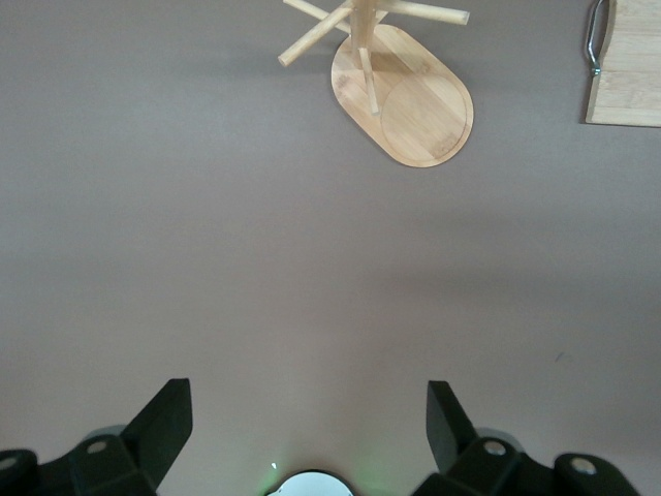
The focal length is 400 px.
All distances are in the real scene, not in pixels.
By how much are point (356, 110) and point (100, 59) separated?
379mm

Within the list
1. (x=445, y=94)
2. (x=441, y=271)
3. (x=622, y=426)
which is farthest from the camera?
(x=622, y=426)

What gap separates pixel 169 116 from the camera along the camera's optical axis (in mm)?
587

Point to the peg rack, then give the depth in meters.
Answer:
(403,93), 0.554 meters

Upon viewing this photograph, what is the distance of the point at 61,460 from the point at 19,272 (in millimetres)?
707

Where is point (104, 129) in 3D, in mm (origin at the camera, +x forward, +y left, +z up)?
(596, 344, 184)

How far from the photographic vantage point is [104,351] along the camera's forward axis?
0.680 metres

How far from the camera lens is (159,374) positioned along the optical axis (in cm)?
68.5

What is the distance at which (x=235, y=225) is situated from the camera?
0.619m

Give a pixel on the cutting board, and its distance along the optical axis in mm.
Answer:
(627, 63), 526 mm

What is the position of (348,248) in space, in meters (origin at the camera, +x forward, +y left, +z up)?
(0.618, -0.023, 0.006)

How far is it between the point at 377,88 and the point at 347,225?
19.9cm

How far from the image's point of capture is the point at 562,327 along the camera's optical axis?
0.628 metres

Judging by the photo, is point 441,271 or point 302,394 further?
point 302,394

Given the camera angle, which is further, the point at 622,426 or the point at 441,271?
the point at 622,426

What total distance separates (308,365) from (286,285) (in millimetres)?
142

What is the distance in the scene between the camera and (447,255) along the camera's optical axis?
61.2cm

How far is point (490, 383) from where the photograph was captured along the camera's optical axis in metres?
0.656

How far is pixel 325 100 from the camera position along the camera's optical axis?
1.874 ft
